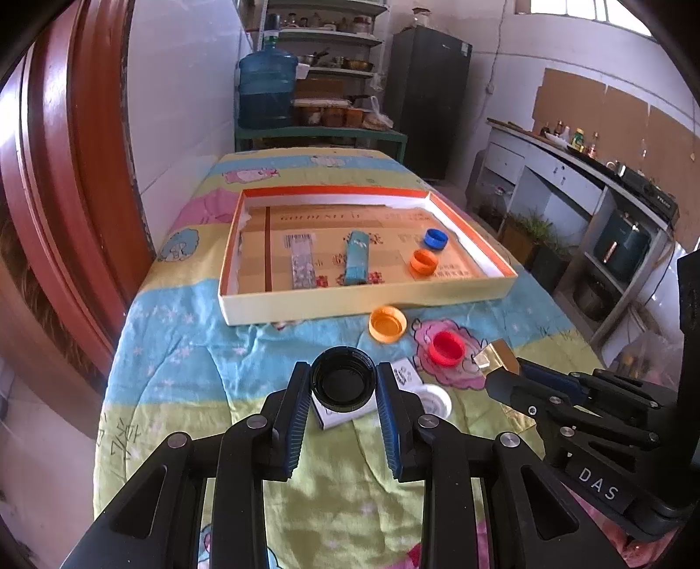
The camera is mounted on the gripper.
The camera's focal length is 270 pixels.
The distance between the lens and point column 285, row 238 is 298 mm.
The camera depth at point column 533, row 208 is 1258 mm.
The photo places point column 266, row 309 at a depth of 204 mm.
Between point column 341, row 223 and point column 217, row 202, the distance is 209 mm.
